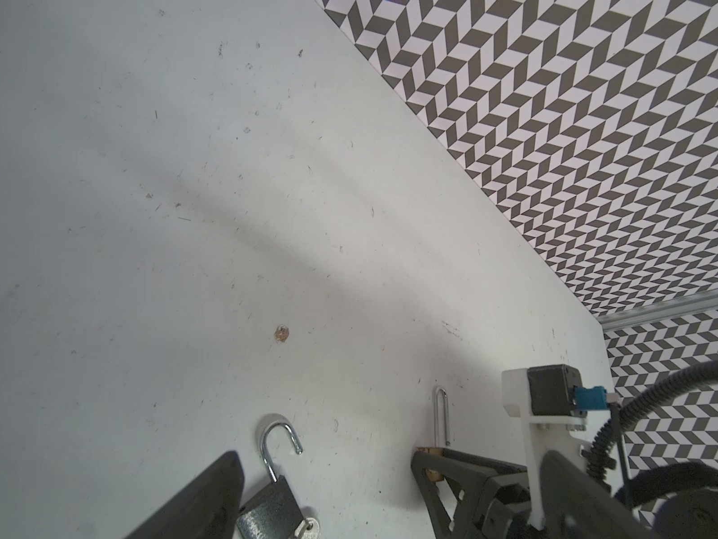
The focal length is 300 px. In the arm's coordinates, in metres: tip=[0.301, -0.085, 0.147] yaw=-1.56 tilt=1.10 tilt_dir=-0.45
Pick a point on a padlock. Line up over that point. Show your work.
Padlock: at (269, 515)
Spot straight below the gripper: (244, 464)
Offset right in the picture ~ 0.016 m
Offset up in the picture ~ -0.024 m
Picture right, in the arm's axes = (cos(yaw), sin(yaw)) = (cos(-1.56), sin(-1.56)) = (0.011, -1.000)
Picture up, in the arm's axes = (-sin(yaw), cos(yaw)) = (1.000, 0.011)
Move = offset right * picture right + offset up * picture up = 0.016 * (0.011, -1.000) + (-0.024) * (1.000, 0.011) = (-0.024, -0.016) m
New position = tip + move = (0.301, -0.085) + (-0.024, -0.016) = (0.277, -0.101) m
Length of the move = sqrt((-0.024)**2 + (-0.016)**2) = 0.029 m
Lined up to begin with (within 0.02 m)? 0.029 >= 0.02, so no
